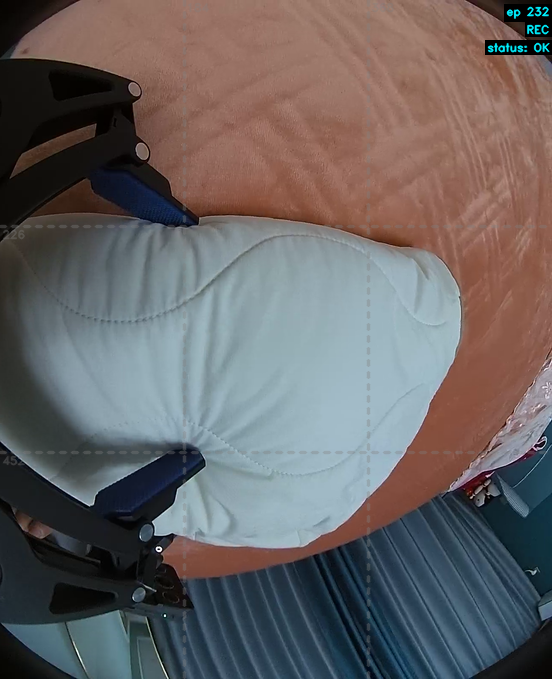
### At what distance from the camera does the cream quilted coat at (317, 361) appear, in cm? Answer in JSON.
{"result_cm": 10.8}

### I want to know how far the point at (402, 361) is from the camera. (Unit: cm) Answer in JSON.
{"result_cm": 12.9}

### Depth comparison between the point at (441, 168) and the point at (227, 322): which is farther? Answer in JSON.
{"result": "point at (441, 168)"}

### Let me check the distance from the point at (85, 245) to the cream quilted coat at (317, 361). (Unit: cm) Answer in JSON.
{"result_cm": 11.1}

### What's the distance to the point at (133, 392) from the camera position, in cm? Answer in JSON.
{"result_cm": 9.2}

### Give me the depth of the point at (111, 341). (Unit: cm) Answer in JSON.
{"result_cm": 8.4}

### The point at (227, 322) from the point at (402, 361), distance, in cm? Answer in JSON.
{"result_cm": 9.4}

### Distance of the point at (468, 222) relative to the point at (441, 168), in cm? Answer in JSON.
{"result_cm": 6.9}

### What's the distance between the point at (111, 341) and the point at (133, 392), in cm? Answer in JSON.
{"result_cm": 2.2}

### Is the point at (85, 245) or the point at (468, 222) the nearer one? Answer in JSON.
{"result": "point at (85, 245)"}

